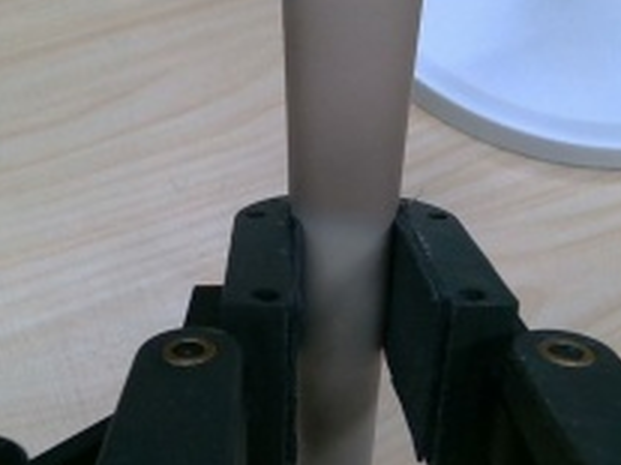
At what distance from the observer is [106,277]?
21.6 centimetres

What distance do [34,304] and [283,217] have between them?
14.2 centimetres

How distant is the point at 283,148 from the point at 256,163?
0.01 meters

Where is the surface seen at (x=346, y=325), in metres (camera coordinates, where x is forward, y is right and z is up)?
(0.102, 0.006, -0.015)

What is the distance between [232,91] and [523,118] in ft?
0.36

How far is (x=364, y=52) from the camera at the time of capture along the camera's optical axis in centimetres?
8.0

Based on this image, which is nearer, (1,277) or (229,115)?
(1,277)

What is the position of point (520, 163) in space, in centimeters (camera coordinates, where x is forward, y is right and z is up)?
(24.5, 7.8, 2.6)

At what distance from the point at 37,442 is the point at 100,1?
0.18 m

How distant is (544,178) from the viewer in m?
0.24

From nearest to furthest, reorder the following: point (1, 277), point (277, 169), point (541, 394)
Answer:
point (541, 394) < point (1, 277) < point (277, 169)

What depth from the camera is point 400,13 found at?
7.9cm

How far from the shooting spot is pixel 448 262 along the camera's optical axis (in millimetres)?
90

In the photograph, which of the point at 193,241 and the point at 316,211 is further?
the point at 193,241

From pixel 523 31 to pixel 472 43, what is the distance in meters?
0.02

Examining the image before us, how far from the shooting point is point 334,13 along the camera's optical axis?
7.8 cm

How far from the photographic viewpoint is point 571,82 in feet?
0.82

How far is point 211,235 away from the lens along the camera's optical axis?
225 millimetres

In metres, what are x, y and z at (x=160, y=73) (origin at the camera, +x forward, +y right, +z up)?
(0.256, -0.059, 0.062)

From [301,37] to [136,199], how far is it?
6.37 inches

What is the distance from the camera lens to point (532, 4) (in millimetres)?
268

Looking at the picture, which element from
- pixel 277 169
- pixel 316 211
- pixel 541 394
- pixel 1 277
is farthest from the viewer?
pixel 277 169

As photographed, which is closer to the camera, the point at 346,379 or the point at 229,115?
the point at 346,379
